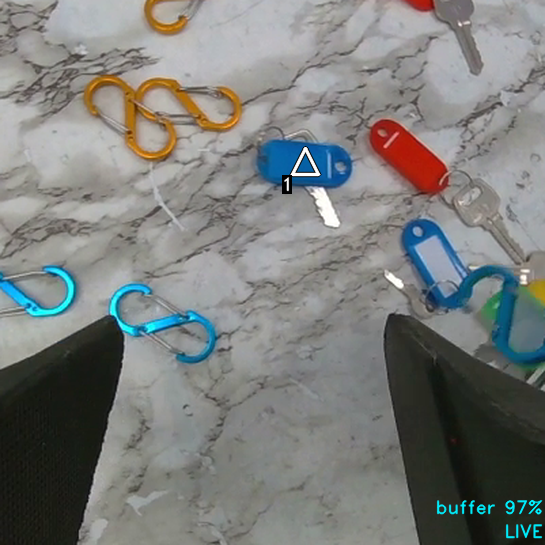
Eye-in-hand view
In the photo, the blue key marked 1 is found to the right of the gripper.
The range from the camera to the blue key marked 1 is 10.4 inches.
